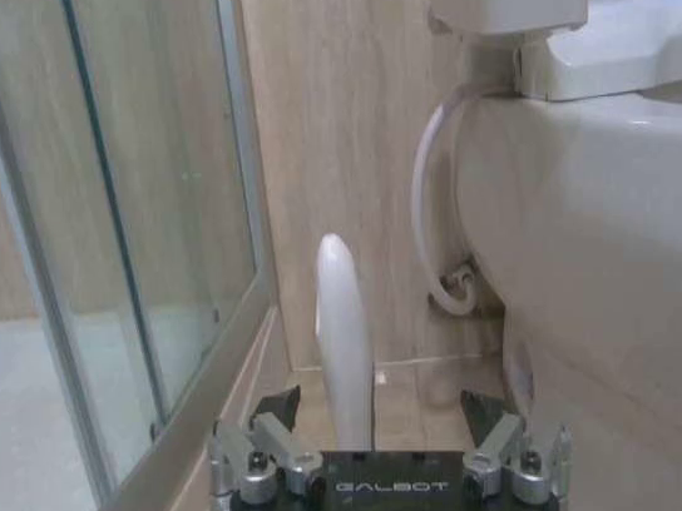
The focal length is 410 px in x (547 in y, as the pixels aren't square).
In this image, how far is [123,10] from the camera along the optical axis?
462 mm

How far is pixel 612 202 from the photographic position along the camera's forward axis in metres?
0.28

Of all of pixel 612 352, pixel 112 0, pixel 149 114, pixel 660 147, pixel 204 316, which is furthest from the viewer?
pixel 204 316

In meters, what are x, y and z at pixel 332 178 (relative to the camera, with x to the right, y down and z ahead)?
(-0.014, -0.098, 0.694)

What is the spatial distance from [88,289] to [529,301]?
1.418 feet

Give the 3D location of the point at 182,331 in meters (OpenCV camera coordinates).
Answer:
(-0.212, 0.077, 0.553)

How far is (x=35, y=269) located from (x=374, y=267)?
50.1 centimetres

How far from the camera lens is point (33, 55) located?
13.22 inches

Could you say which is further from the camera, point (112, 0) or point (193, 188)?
point (193, 188)

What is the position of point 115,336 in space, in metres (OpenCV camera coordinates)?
(-0.227, 0.062, 0.420)

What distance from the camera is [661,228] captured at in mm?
245

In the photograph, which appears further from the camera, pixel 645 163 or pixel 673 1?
pixel 673 1

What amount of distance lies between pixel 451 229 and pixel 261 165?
34.2 centimetres

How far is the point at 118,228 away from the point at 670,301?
498 mm

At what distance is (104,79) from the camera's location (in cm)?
42.9

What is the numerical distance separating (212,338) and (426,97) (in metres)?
0.45

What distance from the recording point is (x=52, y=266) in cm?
33.9

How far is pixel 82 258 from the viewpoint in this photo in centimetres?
38.2

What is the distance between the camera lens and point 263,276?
727mm

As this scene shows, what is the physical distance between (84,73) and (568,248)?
0.45m

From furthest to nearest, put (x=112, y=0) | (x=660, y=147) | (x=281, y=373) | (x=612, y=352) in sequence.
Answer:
(x=281, y=373) → (x=112, y=0) → (x=612, y=352) → (x=660, y=147)

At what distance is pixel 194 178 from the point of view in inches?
24.74

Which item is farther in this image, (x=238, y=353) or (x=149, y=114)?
(x=238, y=353)
